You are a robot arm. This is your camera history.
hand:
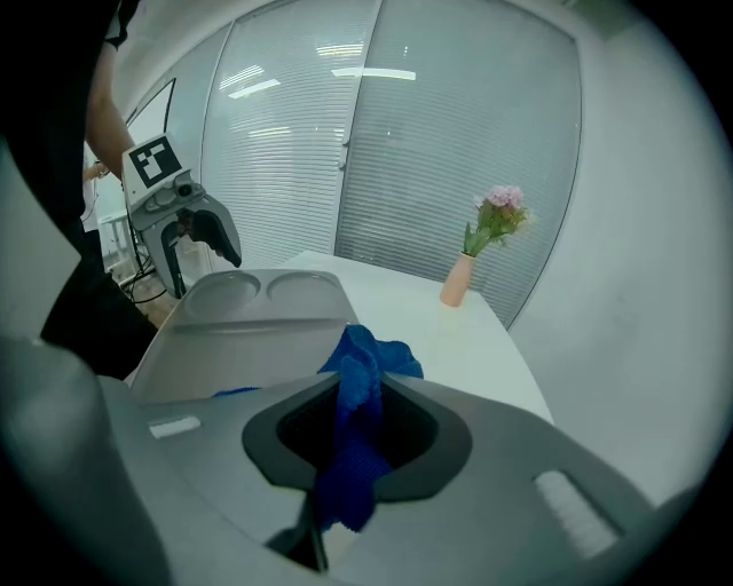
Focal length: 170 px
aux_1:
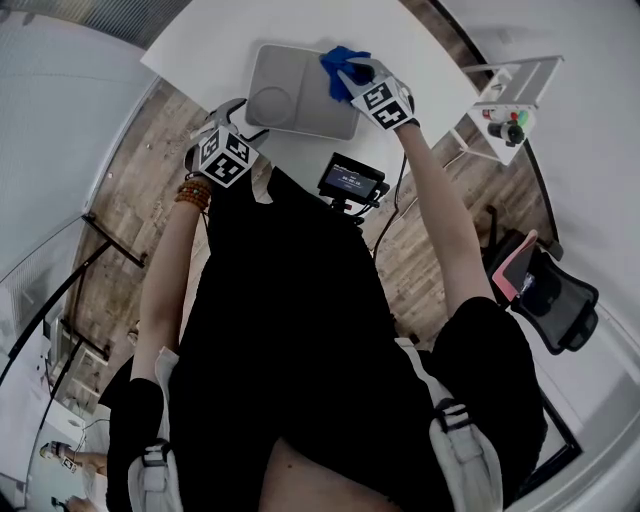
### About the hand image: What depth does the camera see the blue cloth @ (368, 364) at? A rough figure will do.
around 10 centimeters

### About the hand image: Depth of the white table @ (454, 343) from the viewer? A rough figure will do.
around 28 centimeters

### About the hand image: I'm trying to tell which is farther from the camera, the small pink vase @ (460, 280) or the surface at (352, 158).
the surface at (352, 158)

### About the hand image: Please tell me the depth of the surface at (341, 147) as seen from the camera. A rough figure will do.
around 63 centimeters

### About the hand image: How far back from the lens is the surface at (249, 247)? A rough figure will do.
around 94 centimeters

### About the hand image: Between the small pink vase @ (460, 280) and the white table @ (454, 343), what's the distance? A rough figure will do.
around 17 centimeters

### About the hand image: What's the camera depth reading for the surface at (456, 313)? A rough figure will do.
around 38 centimeters

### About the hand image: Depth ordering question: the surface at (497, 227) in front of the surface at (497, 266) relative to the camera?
yes

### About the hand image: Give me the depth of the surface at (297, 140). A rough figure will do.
around 63 centimeters

